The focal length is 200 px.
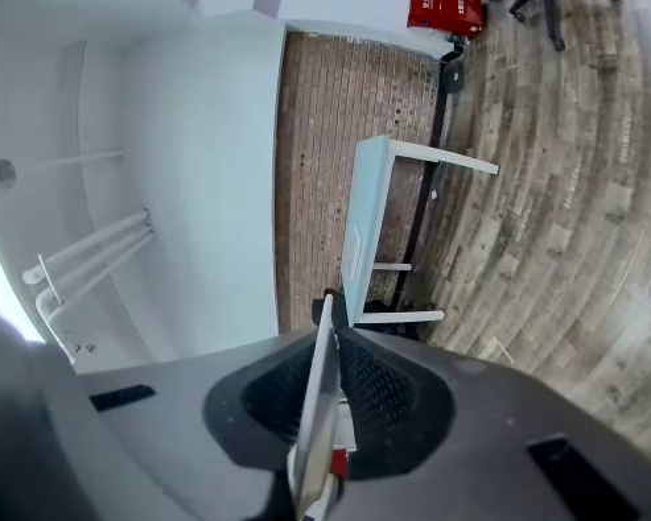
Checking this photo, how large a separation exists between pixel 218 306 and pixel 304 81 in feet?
8.400

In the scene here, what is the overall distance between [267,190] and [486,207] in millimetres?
1668

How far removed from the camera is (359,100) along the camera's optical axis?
4.424ft

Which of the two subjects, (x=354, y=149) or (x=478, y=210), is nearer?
(x=478, y=210)

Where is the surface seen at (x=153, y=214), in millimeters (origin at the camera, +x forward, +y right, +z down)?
(1704, -1810, -436)

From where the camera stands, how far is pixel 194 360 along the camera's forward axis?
0.231ft

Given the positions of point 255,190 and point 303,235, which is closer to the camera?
point 255,190

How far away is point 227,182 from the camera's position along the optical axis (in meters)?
1.570

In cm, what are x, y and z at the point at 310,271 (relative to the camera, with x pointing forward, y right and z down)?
(219.5, -16.0, 11.7)

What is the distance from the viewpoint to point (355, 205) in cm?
144.3

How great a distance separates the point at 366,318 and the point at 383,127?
1.588 metres

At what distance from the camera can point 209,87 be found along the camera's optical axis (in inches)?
45.39

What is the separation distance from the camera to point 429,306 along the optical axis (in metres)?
1.641

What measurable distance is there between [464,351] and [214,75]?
285.9 cm

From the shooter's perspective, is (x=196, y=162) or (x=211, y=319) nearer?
(x=196, y=162)

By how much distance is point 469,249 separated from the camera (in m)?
1.221

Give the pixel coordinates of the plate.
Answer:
[318, 413]

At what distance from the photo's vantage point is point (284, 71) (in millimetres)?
1220
